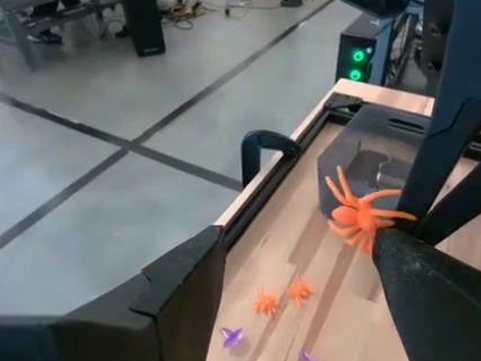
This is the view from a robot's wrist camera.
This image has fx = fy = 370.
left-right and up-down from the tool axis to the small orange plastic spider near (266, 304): Left by 0.018 m; down by 0.213 m.
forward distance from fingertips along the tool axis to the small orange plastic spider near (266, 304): 0.241 m.
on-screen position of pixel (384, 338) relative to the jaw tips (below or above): Below.
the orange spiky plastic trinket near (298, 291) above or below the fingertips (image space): Below.
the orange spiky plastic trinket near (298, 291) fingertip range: 0.330 m.
